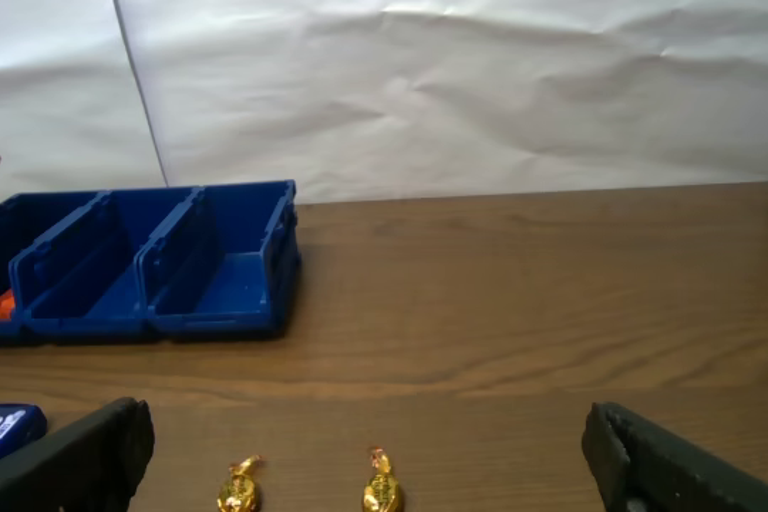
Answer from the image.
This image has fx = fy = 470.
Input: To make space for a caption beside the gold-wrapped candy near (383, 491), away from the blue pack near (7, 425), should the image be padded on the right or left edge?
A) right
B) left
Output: A
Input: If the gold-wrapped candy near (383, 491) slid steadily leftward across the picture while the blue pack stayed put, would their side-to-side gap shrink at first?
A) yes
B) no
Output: A
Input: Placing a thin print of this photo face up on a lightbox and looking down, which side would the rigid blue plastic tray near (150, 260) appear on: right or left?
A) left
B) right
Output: A
